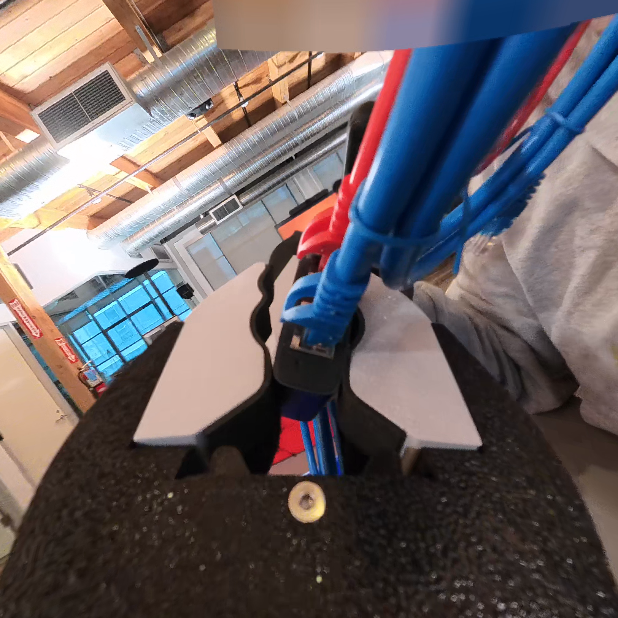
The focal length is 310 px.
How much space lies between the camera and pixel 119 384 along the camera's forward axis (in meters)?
0.074

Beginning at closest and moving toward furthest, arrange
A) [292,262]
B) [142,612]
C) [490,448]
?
[142,612] → [490,448] → [292,262]

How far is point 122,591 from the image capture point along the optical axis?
0.141 feet

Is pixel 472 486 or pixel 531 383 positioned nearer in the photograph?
pixel 472 486

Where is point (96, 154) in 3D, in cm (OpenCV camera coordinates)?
(-172.9, -127.0, 239.0)

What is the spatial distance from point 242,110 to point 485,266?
5.368m

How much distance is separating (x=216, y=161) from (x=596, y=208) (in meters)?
5.043

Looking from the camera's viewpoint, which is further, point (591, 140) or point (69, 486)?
point (591, 140)

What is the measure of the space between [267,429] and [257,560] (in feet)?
0.114

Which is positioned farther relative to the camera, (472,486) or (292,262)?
(292,262)

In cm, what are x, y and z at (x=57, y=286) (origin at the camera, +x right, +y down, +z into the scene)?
(-363.4, -34.2, 436.5)

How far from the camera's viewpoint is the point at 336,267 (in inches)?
2.77

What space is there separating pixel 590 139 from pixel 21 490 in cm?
509.2

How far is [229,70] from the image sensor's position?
7.698 ft

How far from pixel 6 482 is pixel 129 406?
4918 millimetres

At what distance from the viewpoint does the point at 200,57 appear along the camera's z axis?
2184 millimetres

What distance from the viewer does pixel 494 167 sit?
265 millimetres

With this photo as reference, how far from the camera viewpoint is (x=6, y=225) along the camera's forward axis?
302.5 centimetres

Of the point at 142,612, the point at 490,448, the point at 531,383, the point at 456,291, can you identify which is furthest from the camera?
the point at 456,291

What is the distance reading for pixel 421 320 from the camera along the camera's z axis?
95 millimetres

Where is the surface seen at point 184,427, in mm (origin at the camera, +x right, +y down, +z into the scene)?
(-26, 24, 65)

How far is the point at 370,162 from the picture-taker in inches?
2.36

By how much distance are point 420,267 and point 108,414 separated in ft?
0.306
